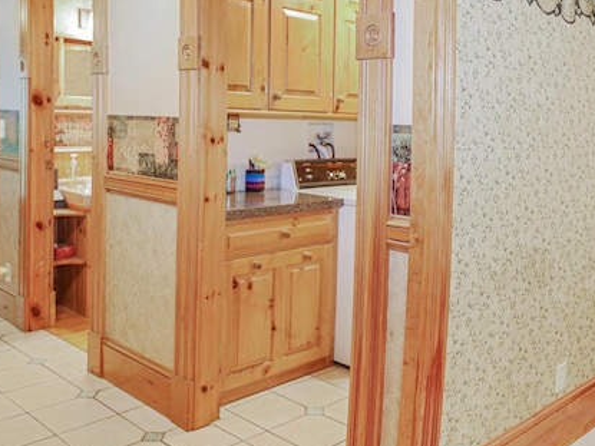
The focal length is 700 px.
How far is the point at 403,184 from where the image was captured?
6.92ft

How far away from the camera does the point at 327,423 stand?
307 cm

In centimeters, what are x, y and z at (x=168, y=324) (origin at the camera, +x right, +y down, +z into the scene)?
(-56, 45, 309)

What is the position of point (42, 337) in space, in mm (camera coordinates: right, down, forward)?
(-1505, 676, 4182)

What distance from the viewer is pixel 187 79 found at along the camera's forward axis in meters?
2.88

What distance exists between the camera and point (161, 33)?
3030 millimetres

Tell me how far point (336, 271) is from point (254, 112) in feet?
3.03

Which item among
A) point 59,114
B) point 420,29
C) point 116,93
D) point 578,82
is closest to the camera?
point 420,29

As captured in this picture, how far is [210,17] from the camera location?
112 inches

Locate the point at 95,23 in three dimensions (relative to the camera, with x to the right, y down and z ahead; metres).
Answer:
(-0.98, -0.97, 3.42)

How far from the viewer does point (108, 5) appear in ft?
10.9

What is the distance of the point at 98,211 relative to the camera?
11.5ft

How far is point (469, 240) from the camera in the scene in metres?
2.21

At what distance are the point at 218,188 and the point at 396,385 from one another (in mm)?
1185

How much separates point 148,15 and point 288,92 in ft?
2.85

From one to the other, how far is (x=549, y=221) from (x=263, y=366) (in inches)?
59.5

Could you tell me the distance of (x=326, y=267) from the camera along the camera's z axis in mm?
3604

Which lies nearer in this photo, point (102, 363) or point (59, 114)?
point (102, 363)

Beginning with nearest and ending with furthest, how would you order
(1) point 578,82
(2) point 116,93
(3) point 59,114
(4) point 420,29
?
(4) point 420,29 < (1) point 578,82 < (2) point 116,93 < (3) point 59,114

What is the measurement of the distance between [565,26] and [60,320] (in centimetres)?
344

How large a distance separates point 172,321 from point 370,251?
122cm

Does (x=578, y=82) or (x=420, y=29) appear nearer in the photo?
(x=420, y=29)

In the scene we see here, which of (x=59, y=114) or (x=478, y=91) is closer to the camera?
(x=478, y=91)
